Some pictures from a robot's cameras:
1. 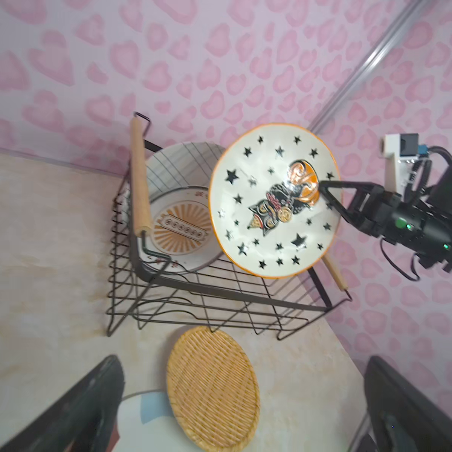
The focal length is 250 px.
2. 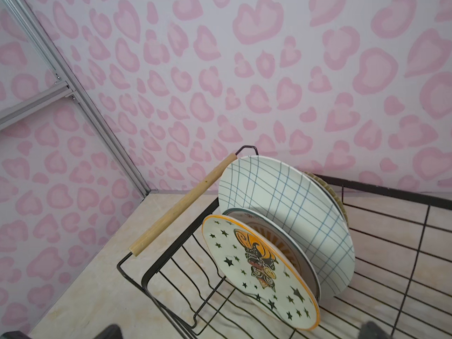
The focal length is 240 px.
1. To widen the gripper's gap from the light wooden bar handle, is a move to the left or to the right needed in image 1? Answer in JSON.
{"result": "right"}
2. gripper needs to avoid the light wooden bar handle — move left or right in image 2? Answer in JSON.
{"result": "right"}
